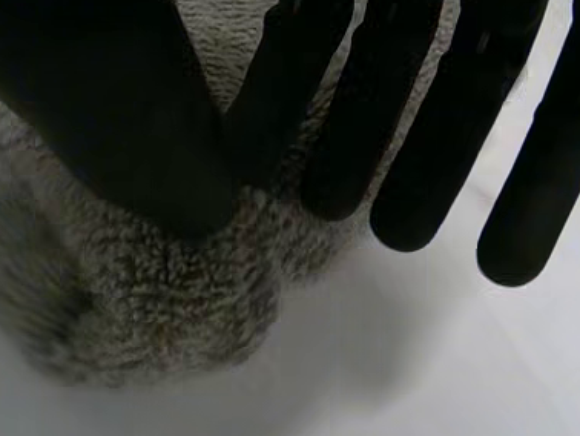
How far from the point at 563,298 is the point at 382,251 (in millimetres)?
90

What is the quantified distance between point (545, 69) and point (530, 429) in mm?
248

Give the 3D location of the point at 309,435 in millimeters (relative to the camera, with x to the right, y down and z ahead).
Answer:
(5, 53, 144)

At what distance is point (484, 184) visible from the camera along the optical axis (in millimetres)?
254

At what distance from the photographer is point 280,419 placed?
14.3 centimetres

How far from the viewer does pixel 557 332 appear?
0.219 m

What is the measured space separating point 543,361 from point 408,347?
2.43 inches

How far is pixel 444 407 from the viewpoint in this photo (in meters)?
0.170

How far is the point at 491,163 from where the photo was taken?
267mm

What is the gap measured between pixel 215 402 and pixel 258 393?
0.012 meters

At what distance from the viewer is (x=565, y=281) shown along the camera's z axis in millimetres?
241

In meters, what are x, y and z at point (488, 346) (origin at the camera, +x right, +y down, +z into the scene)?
(0.066, 0.043, 0.196)

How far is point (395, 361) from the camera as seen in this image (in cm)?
17.2

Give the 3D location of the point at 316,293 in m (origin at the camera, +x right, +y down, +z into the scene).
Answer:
(0.008, 0.022, 0.172)

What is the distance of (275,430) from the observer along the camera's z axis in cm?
14.1

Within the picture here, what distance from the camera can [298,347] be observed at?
158 millimetres
